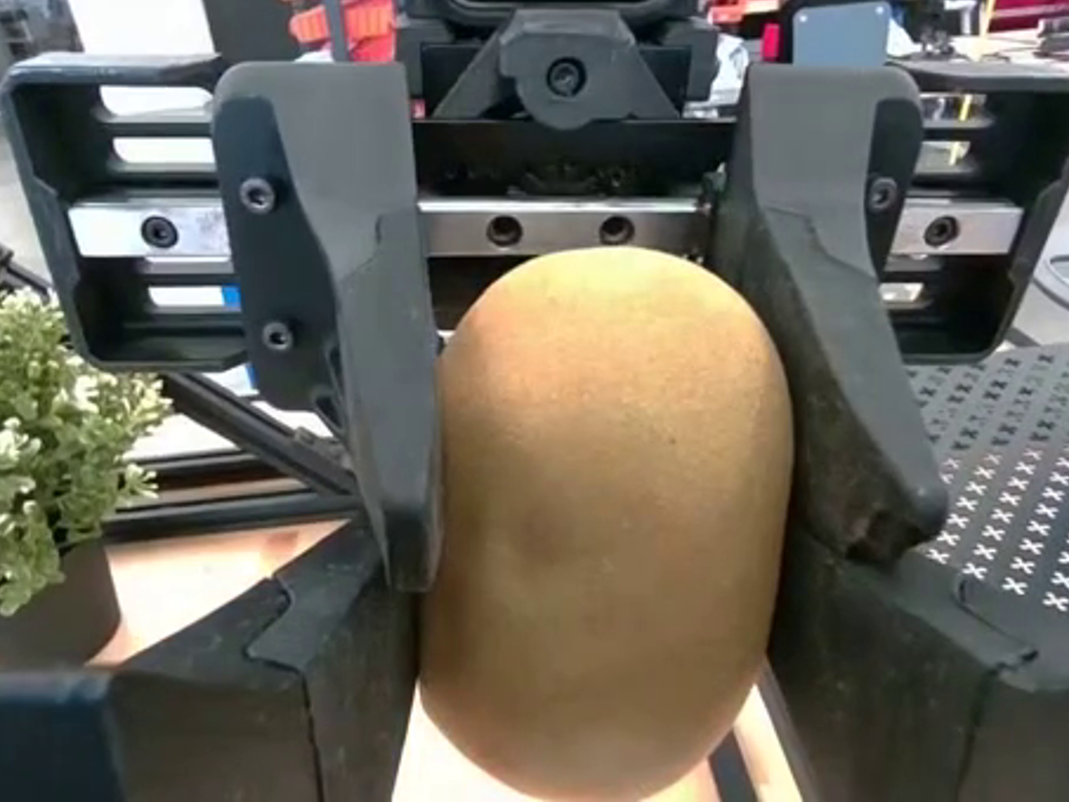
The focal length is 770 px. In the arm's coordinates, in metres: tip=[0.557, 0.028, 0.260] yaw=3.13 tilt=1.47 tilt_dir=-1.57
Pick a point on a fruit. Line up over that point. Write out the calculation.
Fruit: pixel (612, 496)
Where the gripper would land: (581, 512)
Offset right in the picture: about 0.002 m
Offset up in the picture: about -0.022 m, after correcting for the viewing angle (in raw pixels, the point is above the landing spot)
Picture right, in the arm's axes = (cos(yaw), sin(yaw)) = (cos(3.13), sin(3.13)) = (-1.000, 0.012)
Picture up, in the arm's axes = (-sin(yaw), cos(yaw)) = (-0.012, -1.000)
Move = offset right * picture right + offset up * picture up = 0.002 * (-1.000, 0.012) + (-0.022) * (-0.012, -1.000) = (-0.002, 0.022) m
Goal = tip + move = (0.557, 0.028) + (-0.002, 0.022) = (0.555, 0.050) m
Distance to move = sqrt((-0.002)^2 + 0.022^2) = 0.022 m
Lined up before moving (within 0.02 m)? 0.022 >= 0.02, so no
